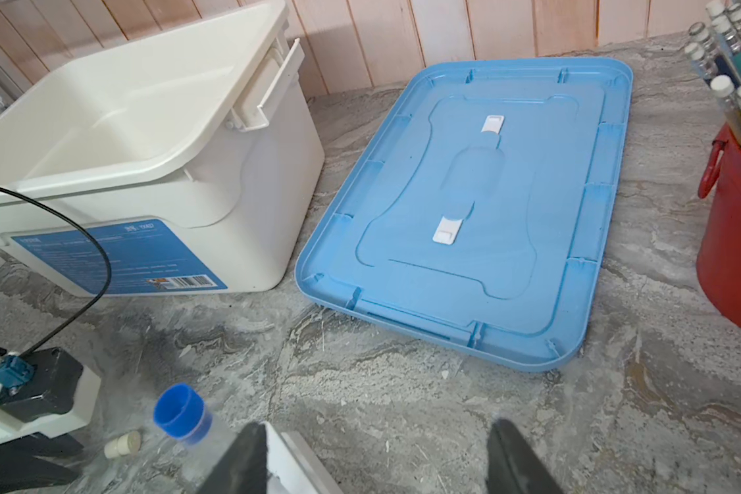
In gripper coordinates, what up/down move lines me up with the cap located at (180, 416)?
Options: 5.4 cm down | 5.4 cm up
5.4 cm down
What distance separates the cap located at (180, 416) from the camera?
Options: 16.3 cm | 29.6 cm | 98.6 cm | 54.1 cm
16.3 cm
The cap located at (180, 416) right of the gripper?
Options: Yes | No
No
